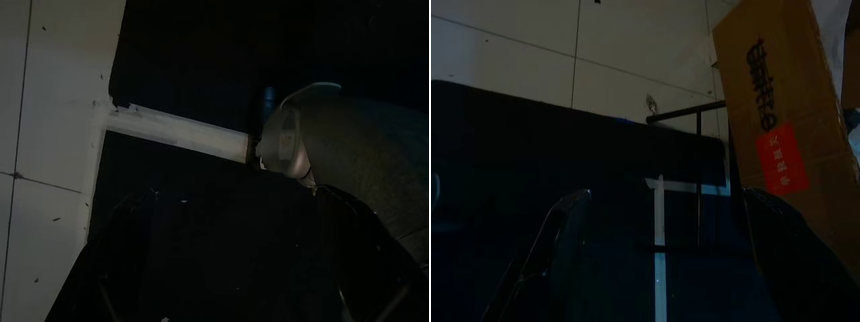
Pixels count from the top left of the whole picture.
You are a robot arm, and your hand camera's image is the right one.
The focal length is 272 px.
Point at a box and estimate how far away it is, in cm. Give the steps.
Pixel: (779, 120)
Edge pixels: (736, 158), (845, 127)
Size in pixels = √((845 - 736)² + (158 - 127)²) = 113 px
Physical size ≈ 18.1 cm
Depth = focal length · physical size / size in pixels = 272 · 18.1 / 113 = 43.6 cm
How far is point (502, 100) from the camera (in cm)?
75.7
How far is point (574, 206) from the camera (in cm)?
8.8
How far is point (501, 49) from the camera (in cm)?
82.1
